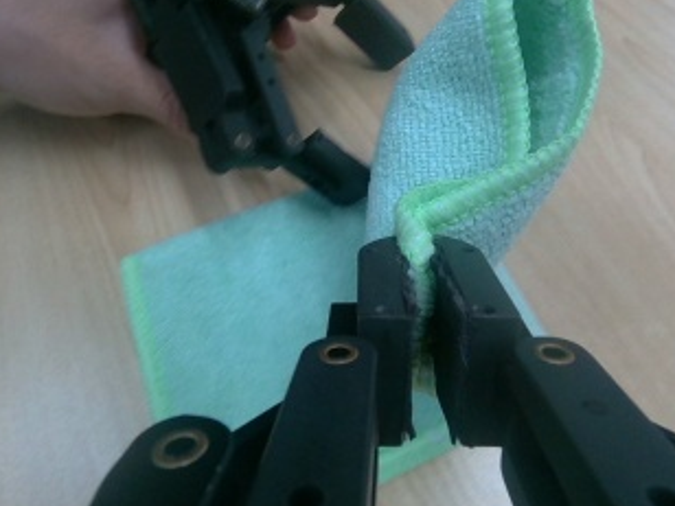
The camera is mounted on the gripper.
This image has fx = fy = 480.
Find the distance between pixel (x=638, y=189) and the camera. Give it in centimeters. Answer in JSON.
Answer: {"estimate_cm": 21.5}
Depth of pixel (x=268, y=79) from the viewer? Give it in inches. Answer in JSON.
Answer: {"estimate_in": 7.1}
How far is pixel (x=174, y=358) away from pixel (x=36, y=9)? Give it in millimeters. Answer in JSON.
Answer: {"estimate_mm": 149}
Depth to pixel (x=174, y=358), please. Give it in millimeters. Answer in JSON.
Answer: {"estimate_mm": 193}
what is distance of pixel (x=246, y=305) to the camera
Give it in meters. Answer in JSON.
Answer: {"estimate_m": 0.201}
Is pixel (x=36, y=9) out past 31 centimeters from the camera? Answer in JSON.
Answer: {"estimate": false}
